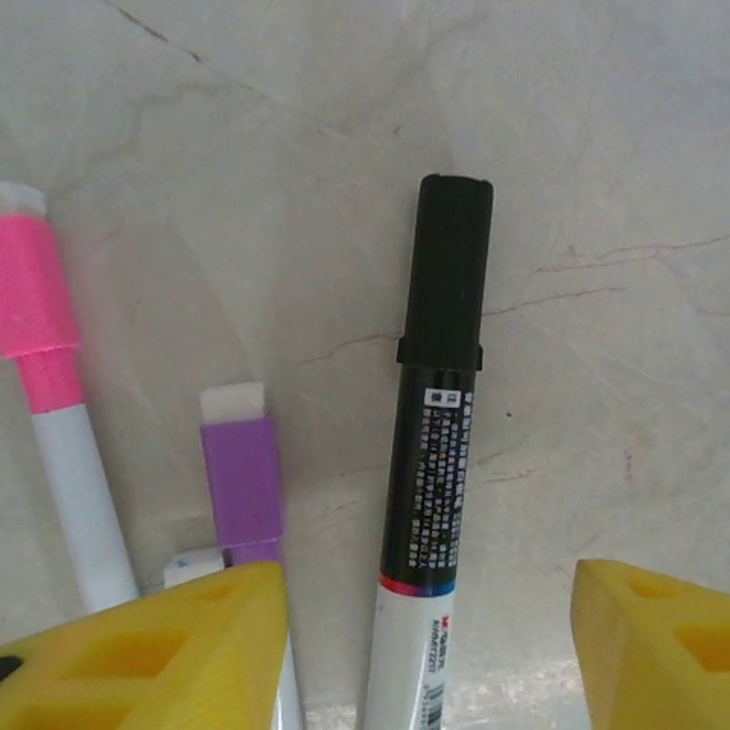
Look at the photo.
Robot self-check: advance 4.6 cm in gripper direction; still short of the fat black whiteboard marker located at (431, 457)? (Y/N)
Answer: N
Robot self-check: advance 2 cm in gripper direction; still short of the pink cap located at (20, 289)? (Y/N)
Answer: Y
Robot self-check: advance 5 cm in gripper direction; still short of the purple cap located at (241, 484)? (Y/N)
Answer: N
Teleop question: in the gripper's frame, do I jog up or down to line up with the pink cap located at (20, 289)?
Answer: You'd move up.
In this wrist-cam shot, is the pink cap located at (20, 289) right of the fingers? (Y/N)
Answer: N
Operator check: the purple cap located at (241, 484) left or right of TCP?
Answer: Pretty sure it's left.
